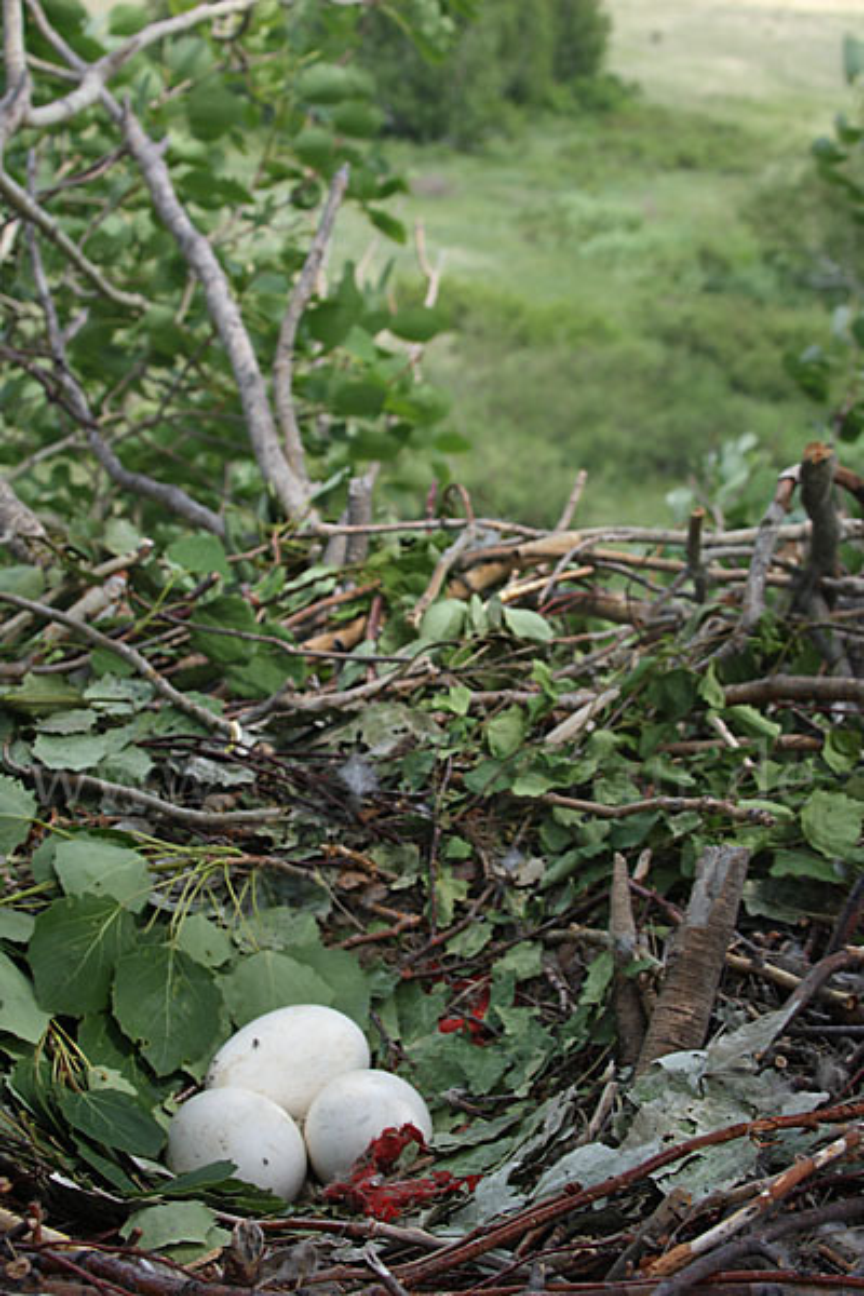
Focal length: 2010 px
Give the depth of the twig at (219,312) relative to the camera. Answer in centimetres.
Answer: 131.2 cm
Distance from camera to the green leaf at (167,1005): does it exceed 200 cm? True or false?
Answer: false
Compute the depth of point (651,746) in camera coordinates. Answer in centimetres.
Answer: 98.9 cm
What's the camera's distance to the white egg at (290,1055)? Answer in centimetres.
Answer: 85.7 cm
